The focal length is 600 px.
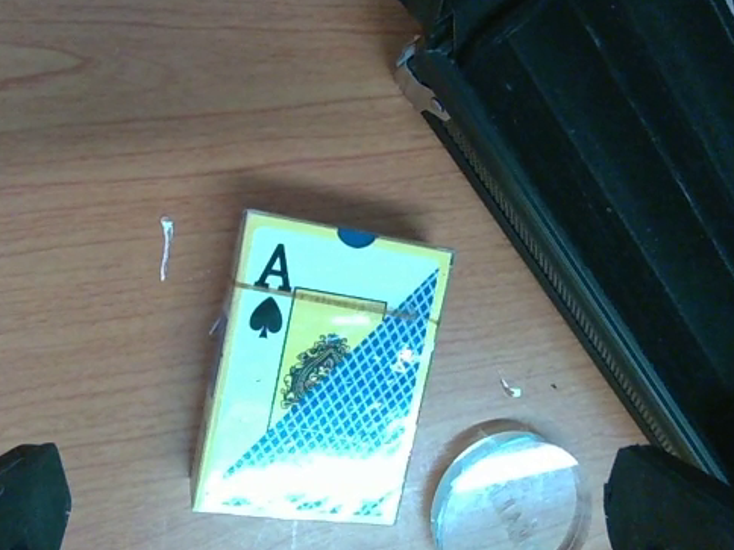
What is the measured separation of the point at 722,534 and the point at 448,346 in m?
0.140

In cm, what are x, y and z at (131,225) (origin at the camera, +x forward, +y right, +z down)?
(17.4, -7.1, -1.5)

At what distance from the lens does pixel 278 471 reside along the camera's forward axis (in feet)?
0.577

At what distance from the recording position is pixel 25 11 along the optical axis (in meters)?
0.159

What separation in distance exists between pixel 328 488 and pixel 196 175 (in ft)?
0.342

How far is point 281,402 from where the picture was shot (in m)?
0.173

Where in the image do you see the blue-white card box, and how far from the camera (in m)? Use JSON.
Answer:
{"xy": [320, 368], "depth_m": 0.175}

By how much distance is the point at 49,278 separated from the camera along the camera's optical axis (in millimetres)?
169

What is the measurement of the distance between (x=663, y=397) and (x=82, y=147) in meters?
0.199

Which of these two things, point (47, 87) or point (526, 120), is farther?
point (526, 120)

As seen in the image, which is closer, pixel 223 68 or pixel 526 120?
pixel 223 68

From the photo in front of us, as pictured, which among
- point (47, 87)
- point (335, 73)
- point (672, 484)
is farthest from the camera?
point (335, 73)

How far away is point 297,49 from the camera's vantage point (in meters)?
0.183

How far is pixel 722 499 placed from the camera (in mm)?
74

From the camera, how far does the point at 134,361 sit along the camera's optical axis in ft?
0.588

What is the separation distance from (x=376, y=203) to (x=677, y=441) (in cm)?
13.2

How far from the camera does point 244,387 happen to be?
169 mm

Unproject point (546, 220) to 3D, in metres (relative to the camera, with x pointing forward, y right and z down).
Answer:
(0.177, 0.053, -0.016)
